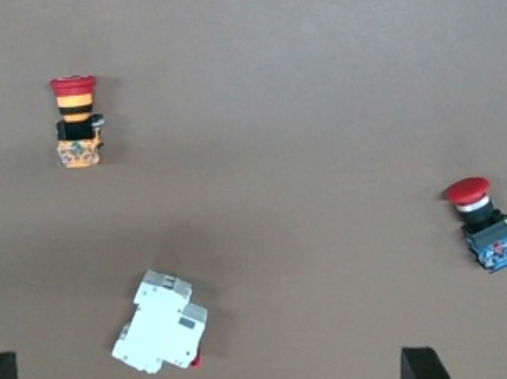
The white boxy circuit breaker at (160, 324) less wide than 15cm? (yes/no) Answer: yes
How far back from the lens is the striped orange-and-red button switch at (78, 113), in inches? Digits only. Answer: 21.8
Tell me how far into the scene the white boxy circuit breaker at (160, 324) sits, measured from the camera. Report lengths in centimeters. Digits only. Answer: 56.3
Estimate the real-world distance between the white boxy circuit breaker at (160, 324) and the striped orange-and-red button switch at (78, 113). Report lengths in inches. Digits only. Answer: 7.7
